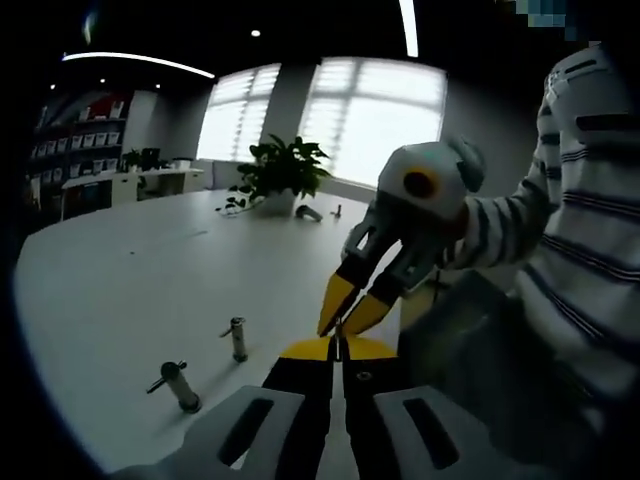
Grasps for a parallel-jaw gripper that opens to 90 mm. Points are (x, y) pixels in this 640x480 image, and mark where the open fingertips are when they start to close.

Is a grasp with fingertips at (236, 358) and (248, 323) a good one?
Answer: Yes

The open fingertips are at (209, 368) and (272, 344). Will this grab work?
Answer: No

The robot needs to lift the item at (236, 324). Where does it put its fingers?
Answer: [[227, 325], [251, 355]]

